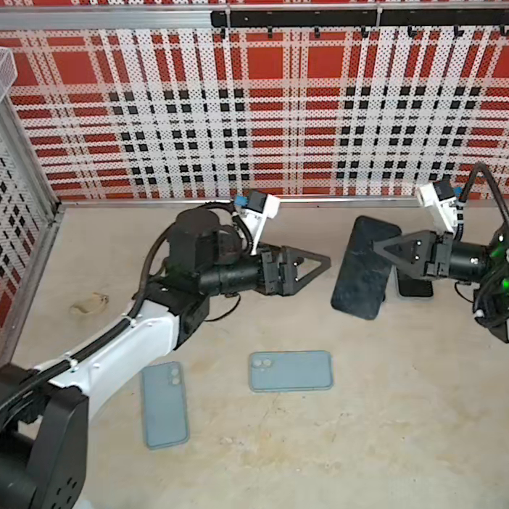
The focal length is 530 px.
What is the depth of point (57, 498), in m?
0.463
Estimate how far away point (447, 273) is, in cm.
72.2
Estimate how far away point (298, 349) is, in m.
0.984
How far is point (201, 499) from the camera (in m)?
0.830
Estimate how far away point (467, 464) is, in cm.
86.2
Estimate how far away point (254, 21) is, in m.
0.901
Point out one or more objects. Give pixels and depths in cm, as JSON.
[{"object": "small beige tape ring", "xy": [96, 306], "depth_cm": 104.1}, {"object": "black hook rail", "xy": [505, 18], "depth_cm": 90.3}]
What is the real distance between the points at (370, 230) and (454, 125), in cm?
48.6
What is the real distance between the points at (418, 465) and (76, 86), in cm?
93.3
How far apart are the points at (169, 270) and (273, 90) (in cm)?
52.9
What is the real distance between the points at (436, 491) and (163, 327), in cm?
53.2
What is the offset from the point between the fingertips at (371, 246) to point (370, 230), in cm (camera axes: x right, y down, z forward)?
-0.1, -2.4, 0.3
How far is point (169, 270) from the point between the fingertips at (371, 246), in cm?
29.5
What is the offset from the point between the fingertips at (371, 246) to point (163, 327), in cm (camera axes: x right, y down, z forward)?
-26.8, 9.5, -17.1
